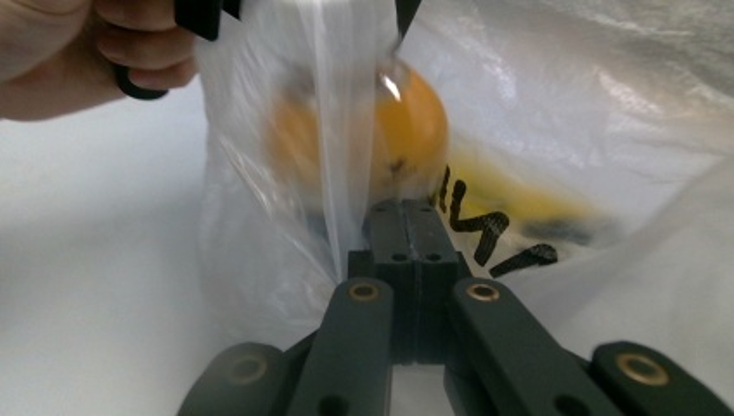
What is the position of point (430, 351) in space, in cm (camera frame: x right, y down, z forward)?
(1.4, 3.1, 8.1)

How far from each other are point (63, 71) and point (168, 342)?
0.476 feet

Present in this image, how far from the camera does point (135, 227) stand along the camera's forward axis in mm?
268

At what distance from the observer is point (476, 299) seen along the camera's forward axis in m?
0.07

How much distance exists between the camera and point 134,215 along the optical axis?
0.28 meters

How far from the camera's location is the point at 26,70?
15.7 centimetres

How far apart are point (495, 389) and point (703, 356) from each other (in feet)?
0.64

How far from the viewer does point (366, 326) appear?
63mm

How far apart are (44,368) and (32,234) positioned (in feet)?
0.39

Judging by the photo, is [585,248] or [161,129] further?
[161,129]

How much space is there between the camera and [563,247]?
0.753 ft

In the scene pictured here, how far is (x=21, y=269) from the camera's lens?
0.832ft

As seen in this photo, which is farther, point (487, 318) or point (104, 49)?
point (104, 49)

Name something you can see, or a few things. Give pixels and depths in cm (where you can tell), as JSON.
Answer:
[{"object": "bag", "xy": [608, 104]}, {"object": "orange bottle", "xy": [416, 130], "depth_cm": 12.5}]

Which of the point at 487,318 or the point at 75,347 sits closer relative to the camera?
the point at 487,318

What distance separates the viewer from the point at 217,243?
252 millimetres

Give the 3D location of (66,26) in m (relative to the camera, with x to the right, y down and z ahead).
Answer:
(-0.114, -0.069, 0.142)

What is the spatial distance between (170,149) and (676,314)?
369mm
